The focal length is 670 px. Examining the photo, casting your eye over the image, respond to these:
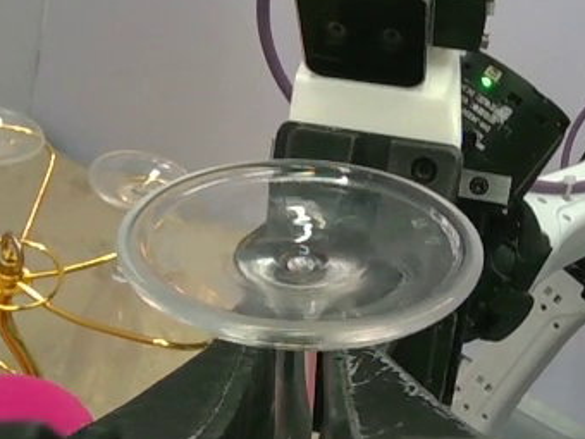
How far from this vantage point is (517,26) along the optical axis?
771mm

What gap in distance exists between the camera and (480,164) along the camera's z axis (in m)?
0.273

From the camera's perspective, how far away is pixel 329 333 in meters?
0.105

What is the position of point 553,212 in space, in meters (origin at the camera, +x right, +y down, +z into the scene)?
(0.158, -0.004, 0.396)

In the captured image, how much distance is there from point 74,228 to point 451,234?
86.4 cm

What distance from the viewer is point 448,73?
21.5 cm

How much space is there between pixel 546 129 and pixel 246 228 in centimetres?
18.2

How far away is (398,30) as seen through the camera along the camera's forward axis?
0.200m

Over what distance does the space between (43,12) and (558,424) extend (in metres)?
0.965

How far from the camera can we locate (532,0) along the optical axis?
0.754 metres

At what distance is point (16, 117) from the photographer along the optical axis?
45.8 centimetres

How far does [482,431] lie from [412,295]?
562 mm

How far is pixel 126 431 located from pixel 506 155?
23.0 cm

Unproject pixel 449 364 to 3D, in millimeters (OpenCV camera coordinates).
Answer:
(51, 47, 216)

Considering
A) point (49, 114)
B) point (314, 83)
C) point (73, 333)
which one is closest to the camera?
point (314, 83)

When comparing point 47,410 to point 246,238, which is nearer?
point 246,238

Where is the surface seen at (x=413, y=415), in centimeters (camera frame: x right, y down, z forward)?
(1.5, 2.4, 8.1)

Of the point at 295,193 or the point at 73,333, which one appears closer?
the point at 295,193

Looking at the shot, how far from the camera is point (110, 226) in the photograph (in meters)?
0.957

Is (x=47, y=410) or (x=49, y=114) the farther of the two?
(x=49, y=114)

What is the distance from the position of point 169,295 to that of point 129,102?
96.0cm

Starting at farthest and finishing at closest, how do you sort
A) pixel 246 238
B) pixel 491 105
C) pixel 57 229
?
pixel 57 229 → pixel 491 105 → pixel 246 238

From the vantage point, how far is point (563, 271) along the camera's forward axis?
54.2 cm
